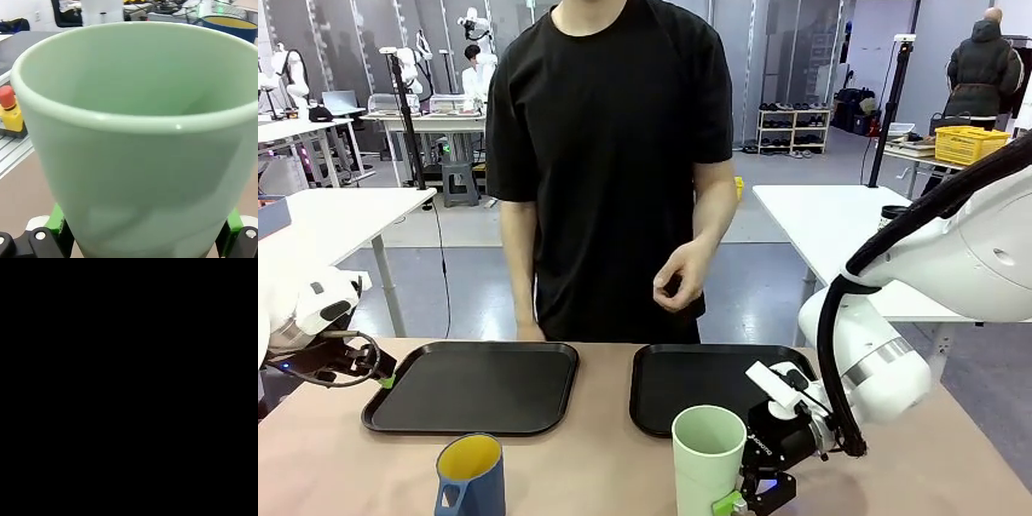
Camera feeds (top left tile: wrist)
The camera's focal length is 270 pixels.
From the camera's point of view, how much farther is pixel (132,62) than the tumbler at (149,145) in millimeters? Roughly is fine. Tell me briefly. Pixel (132,62) sits 67 mm further back.
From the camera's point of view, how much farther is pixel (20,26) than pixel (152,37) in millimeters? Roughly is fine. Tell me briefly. Pixel (20,26) sits 2219 mm further back.
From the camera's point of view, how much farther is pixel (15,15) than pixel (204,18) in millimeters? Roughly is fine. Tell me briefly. Pixel (15,15) sits 2213 mm further back.
